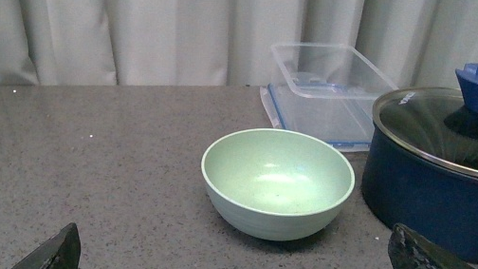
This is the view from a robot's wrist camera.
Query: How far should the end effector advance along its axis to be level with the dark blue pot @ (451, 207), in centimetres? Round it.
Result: 16 centimetres ahead.
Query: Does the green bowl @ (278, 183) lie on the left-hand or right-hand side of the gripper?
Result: Right.
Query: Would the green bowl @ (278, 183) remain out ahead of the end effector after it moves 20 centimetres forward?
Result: yes
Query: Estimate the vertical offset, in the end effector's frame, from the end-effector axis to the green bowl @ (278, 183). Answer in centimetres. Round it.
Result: In the tool frame, the vertical correction needed to align with the green bowl @ (278, 183) is 16 centimetres down.
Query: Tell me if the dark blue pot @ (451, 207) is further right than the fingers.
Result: yes
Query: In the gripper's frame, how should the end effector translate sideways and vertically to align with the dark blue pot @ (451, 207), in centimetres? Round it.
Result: You'd move 20 centimetres to the right and 12 centimetres down.
